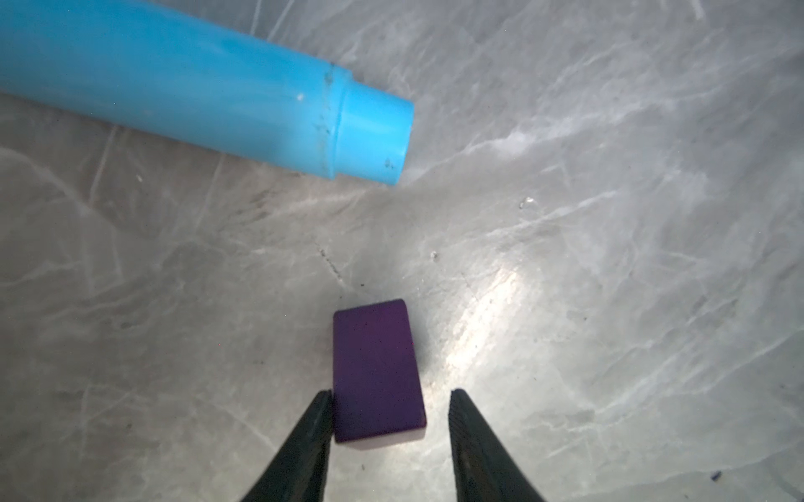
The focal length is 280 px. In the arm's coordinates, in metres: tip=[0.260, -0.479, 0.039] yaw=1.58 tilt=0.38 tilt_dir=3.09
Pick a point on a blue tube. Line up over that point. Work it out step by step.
Blue tube: at (196, 87)
Going straight down, the gripper lands at: (388, 372)
Error right in the image ≈ -0.050 m
Error up in the image ≈ 0.091 m
Image right, in the arm's axes = (cos(yaw), sin(yaw)) = (cos(1.58), sin(1.58)) = (-0.009, 1.000)
Image up, in the arm's axes = (-sin(yaw), cos(yaw)) = (-1.000, -0.009)
Move = error right · image right + error up · image up = -0.050 · (-0.009, 1.000) + 0.091 · (-1.000, -0.009) = (-0.091, -0.051) m
Target = tip + move = (0.260, -0.479) + (-0.091, -0.051) = (0.169, -0.530) m
Distance to move = √((-0.091)² + (-0.051)²) = 0.104 m
Already lined up (within 0.02 m)? 0.104 ≥ 0.02, so no
